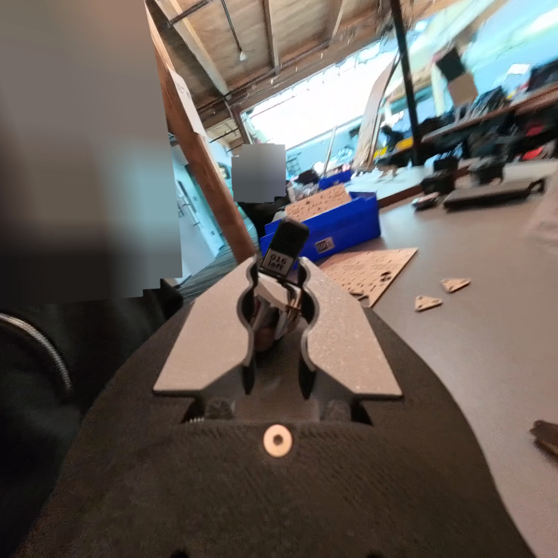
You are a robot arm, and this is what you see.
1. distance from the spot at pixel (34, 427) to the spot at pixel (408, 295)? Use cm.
38.2 cm
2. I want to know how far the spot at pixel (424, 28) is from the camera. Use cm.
483.4 cm
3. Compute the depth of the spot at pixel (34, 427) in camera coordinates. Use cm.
16.7 cm
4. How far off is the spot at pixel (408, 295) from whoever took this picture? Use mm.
309 mm
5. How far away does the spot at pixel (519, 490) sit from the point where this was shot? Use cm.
12.3 cm
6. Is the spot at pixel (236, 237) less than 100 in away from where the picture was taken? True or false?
true
